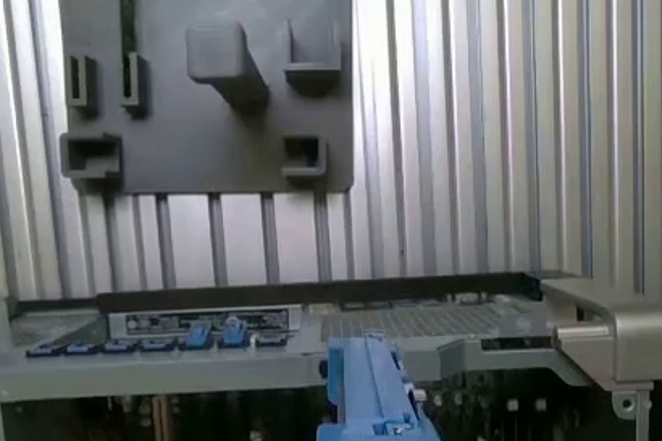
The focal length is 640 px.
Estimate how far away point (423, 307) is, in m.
0.425
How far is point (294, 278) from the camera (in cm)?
47.5
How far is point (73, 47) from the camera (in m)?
0.447
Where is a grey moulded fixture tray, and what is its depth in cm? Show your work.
Pixel: (205, 0)
Opposite edges: (63, 43), (350, 41)
Span in the image = √((350 − 63)² + (43 − 41)²) = 287 px
True span ≈ 20.2 cm
Depth = focal length × true span / span in the image = 640 × 20.2 / 287 = 45.0 cm
